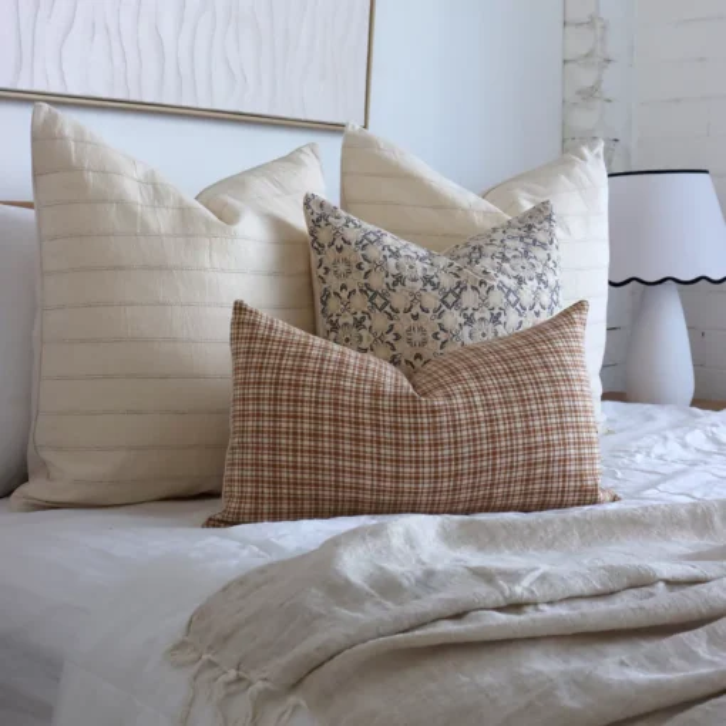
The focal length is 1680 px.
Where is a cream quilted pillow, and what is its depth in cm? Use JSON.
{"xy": [148, 313], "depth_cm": 276.5}
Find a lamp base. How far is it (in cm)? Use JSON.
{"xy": [659, 350], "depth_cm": 418.6}
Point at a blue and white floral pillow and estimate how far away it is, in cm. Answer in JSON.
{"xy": [427, 285], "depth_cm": 284.2}
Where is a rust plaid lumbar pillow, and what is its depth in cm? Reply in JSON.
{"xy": [409, 427], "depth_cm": 260.4}
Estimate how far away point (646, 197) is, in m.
4.11
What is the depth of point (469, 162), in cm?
431.9
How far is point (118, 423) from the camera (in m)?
2.74
